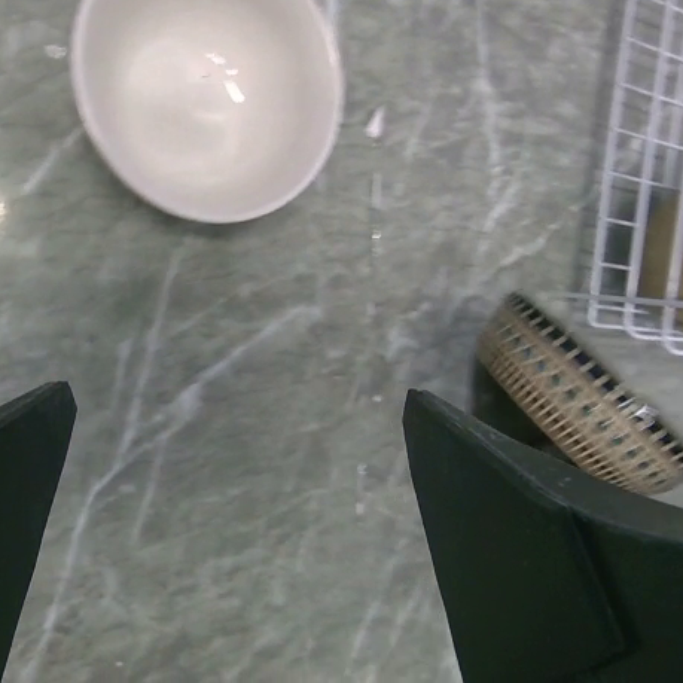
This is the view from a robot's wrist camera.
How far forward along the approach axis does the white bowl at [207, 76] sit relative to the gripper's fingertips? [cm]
Approximately 19.8cm.
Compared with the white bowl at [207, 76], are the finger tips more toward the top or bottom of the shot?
The finger tips are nearer the bottom of the shot than the white bowl at [207, 76].
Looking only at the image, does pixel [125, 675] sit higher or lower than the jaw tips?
Pixel [125, 675] is lower in the image.
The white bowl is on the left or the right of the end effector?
That's left.
